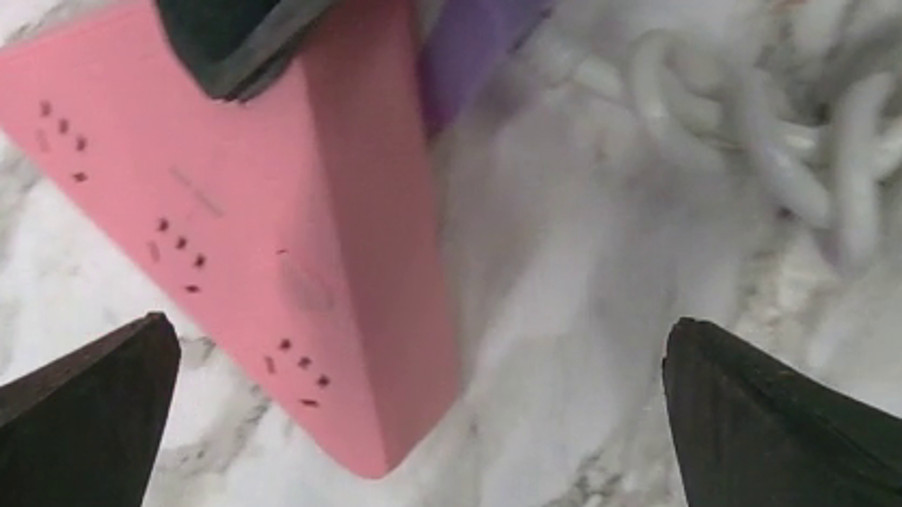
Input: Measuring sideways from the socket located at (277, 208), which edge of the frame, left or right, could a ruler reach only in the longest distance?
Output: Right
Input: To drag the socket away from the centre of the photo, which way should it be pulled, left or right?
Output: Left
